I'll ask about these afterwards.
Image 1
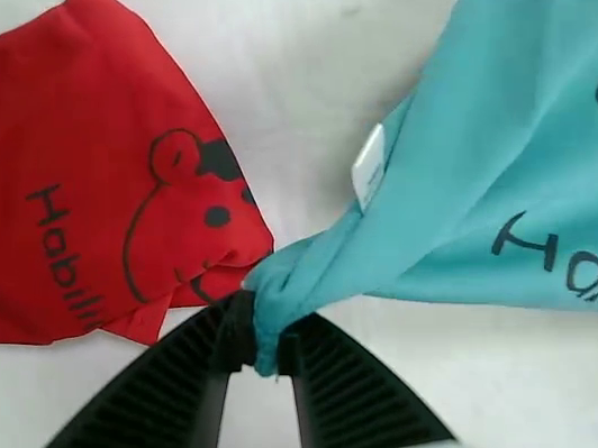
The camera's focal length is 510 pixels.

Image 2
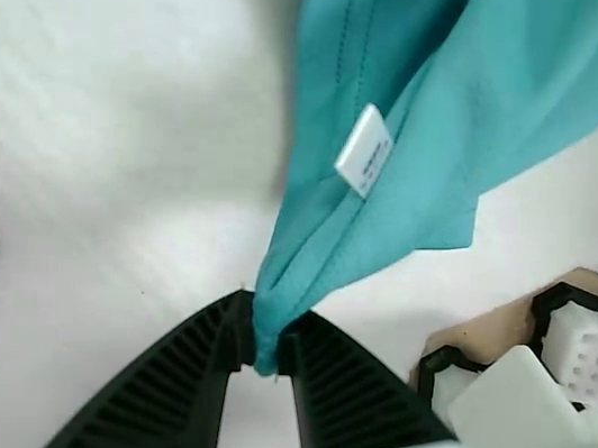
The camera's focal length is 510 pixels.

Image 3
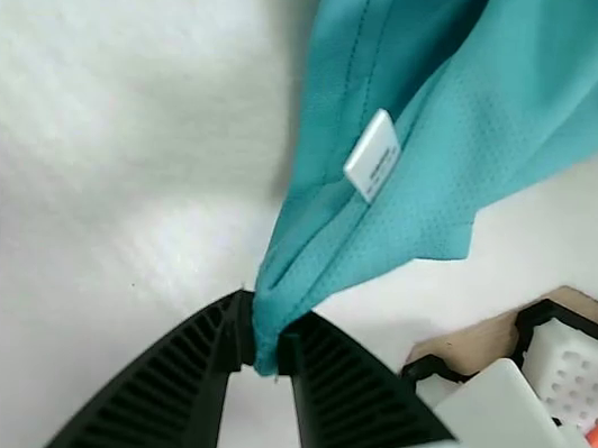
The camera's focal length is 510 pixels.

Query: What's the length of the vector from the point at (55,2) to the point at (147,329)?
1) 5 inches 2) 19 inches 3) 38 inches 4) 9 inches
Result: 1)
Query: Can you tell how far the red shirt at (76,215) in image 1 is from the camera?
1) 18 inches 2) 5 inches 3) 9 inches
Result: 3)
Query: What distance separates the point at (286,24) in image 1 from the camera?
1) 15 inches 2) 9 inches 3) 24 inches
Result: 2)
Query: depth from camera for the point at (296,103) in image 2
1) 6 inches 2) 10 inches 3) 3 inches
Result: 1)
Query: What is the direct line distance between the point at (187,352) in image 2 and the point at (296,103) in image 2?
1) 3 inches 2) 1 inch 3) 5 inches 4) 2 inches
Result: 1)
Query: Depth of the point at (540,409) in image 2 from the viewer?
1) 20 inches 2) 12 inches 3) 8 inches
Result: 3)
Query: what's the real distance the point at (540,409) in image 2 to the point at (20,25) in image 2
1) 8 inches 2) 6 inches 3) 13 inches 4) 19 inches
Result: 1)
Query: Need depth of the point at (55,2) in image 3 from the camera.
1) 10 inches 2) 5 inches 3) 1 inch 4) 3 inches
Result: 2)
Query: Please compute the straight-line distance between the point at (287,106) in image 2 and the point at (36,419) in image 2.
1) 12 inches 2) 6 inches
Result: 2)
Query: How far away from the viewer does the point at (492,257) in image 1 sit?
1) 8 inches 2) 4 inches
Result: 1)
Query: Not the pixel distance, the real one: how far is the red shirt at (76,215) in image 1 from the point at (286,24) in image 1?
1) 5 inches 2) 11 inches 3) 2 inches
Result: 1)
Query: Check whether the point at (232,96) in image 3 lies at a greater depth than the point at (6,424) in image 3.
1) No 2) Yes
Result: 1)
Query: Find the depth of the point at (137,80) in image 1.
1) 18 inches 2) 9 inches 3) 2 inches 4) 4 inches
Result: 2)
